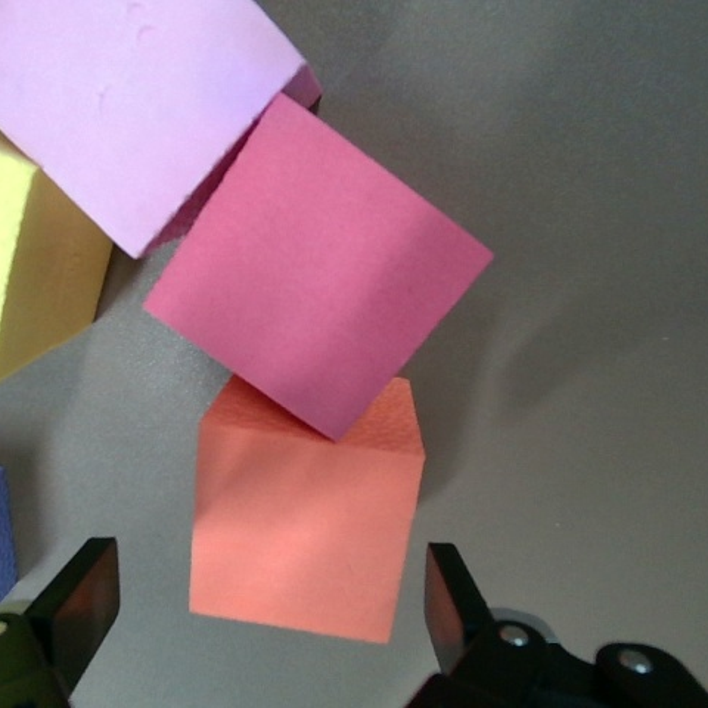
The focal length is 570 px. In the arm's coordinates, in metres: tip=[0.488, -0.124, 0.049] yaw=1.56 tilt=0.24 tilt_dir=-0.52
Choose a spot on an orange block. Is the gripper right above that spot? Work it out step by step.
Orange block: at (304, 531)
Where the gripper would land: (272, 576)
Gap right in the picture ≈ 0.010 m
Gap up in the picture ≈ 0.017 m
Picture right, in the arm's axes = (cos(yaw), sin(yaw)) = (cos(1.56), sin(1.56)) = (0.011, 1.000)
Picture up, in the arm's axes = (-sin(yaw), cos(yaw)) = (-1.000, 0.011)
Move = gap right × picture right + gap up × picture up = 0.010 × (0.011, 1.000) + 0.017 × (-1.000, 0.011) = (-0.017, 0.010) m
Target = tip + move = (0.488, -0.124) + (-0.017, 0.010) = (0.471, -0.114) m
Length of the move = √((-0.017)² + 0.010²) = 0.01972 m
Lined up (within 0.02 m)? 0.01972 < 0.02, so yes
